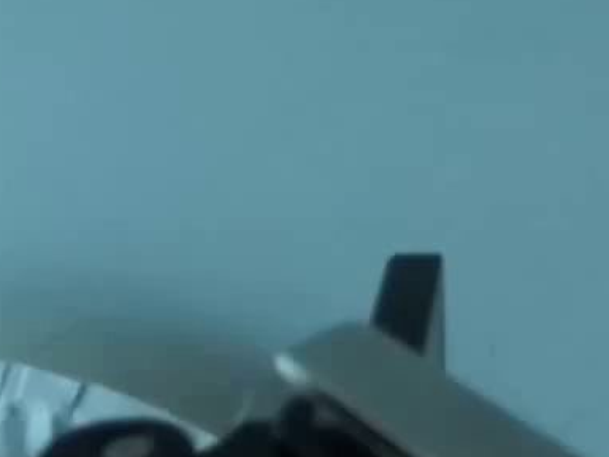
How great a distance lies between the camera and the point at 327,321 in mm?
235

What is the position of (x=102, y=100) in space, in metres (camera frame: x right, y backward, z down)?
(-0.037, -0.229, -0.024)

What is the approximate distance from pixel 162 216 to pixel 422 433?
0.134m

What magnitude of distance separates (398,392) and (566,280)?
0.364ft

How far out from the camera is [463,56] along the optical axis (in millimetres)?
208

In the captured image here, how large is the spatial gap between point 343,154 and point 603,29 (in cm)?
5.4

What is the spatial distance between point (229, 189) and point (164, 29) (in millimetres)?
32

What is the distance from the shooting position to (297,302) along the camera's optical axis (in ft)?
0.771

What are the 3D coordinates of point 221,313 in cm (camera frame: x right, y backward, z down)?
(-1.5, -24.0, 1.6)

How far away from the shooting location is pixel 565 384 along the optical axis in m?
0.228

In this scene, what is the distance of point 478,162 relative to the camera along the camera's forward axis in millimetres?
215

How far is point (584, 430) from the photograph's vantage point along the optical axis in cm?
23.0

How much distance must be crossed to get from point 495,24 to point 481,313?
5.7 cm

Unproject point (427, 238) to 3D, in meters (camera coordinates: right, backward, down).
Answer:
(0.024, -0.224, 0.002)

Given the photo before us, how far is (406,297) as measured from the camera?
14.1 centimetres

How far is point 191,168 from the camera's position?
0.230 metres

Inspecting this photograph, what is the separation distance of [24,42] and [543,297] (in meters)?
0.108

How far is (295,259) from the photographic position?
0.760 ft
